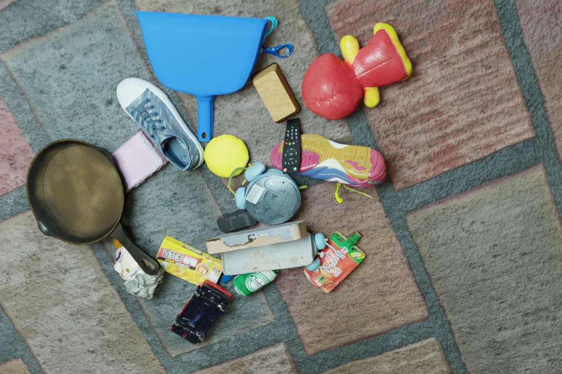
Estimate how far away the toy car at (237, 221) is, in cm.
106.9
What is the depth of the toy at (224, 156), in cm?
102.3
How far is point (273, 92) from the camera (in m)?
0.934
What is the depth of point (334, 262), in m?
1.058
